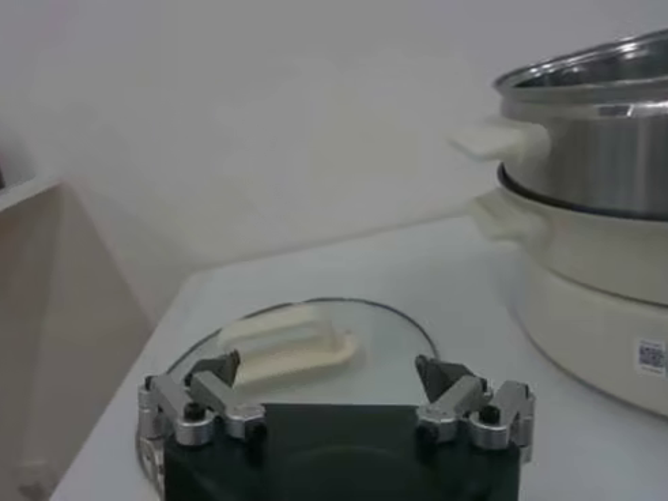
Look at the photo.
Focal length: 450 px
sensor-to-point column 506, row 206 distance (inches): 13.4
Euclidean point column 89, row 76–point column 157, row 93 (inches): 4.0
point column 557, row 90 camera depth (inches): 10.3
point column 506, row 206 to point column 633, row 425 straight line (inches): 6.7
